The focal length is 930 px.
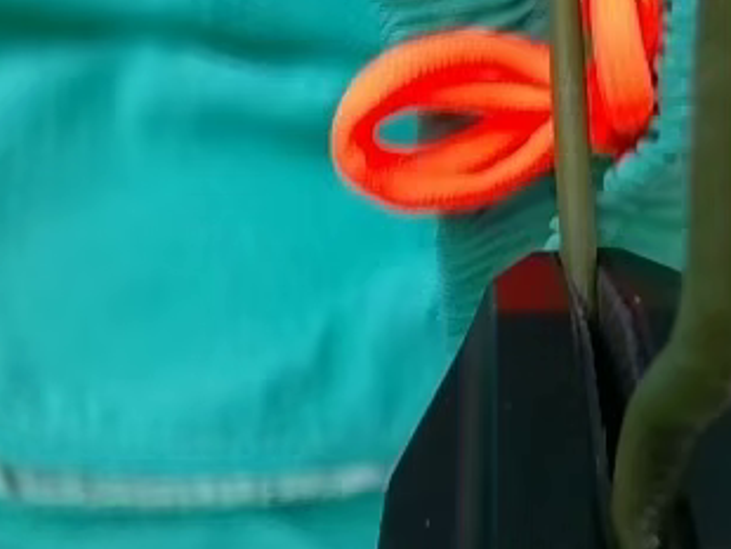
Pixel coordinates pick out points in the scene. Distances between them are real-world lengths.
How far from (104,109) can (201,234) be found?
0.03 meters

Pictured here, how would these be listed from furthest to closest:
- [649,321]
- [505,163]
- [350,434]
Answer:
[350,434] → [505,163] → [649,321]

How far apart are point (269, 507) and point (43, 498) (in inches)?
1.47

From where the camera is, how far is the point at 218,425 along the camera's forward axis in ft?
0.51

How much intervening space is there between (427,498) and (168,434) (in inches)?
3.97

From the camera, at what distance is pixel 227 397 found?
0.518ft

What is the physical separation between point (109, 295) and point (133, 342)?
1.0 centimetres

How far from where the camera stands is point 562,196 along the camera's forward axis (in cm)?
9.9

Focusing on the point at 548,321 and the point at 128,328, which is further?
the point at 128,328

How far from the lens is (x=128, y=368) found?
0.541 ft

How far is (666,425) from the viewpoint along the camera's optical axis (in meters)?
0.06

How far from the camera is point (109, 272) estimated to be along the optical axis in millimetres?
172

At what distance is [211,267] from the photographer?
0.17 m

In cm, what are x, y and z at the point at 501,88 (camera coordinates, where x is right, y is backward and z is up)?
(1.6, -10.6, 2.1)

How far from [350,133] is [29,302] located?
0.285ft

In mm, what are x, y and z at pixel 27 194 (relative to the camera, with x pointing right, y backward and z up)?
(-61, -177, 15)

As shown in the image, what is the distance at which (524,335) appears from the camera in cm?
7.4

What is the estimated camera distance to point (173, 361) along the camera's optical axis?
0.538 feet

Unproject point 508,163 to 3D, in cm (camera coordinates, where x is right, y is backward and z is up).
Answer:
(1.6, -10.6, 1.3)

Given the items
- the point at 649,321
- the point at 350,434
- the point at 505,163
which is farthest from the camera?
the point at 350,434

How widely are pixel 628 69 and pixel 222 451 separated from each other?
0.303ft

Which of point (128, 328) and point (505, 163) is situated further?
point (128, 328)

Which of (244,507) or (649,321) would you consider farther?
(244,507)
